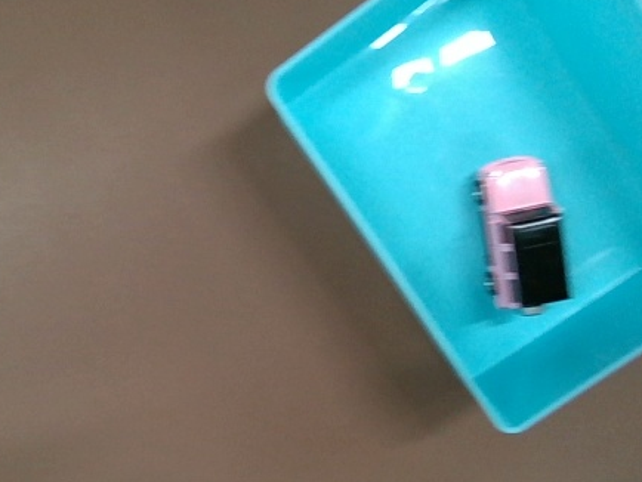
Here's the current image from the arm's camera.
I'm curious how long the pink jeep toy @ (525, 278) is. Approx. 13.0 centimeters.
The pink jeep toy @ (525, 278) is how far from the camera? Approx. 45.7 centimeters.
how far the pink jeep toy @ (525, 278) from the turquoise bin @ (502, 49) Approx. 19.6 centimeters.
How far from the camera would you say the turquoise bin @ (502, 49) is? Approx. 47.9 centimeters.
